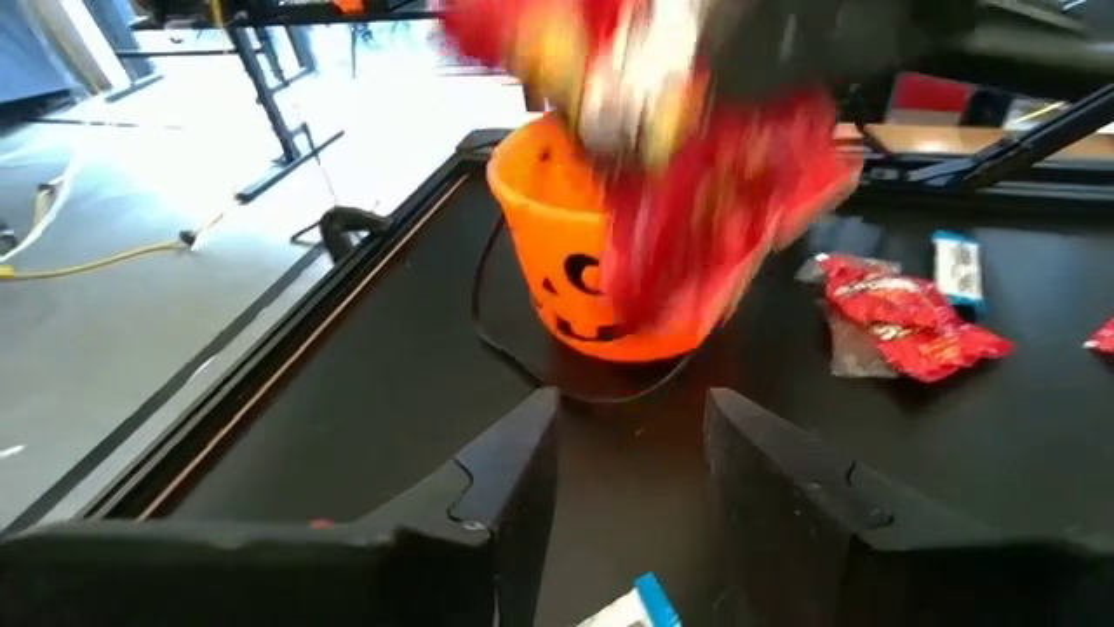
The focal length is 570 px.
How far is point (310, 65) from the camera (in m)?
3.647
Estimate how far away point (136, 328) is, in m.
1.965
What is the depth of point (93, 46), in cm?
356.0
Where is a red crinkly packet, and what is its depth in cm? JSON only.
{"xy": [933, 345], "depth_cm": 36.1}
